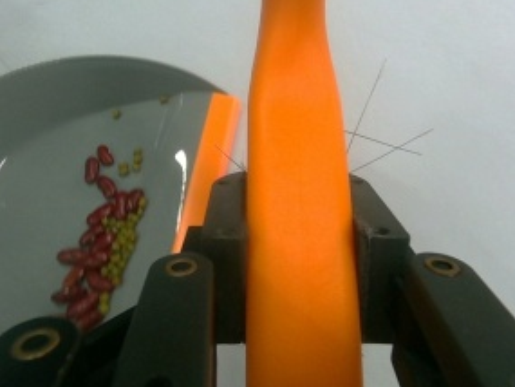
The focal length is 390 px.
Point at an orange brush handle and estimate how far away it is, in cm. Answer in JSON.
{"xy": [304, 360], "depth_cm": 7.3}
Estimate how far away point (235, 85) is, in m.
0.25
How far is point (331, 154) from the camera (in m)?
0.09
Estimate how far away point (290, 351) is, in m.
0.07
